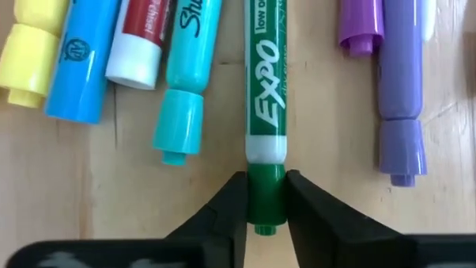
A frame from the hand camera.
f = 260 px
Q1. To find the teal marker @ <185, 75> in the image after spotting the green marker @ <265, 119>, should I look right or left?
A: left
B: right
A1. A

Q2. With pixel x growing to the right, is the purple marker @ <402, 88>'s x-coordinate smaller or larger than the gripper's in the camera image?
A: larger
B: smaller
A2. A

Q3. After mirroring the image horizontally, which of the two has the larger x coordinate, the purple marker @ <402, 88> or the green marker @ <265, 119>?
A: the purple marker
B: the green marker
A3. B

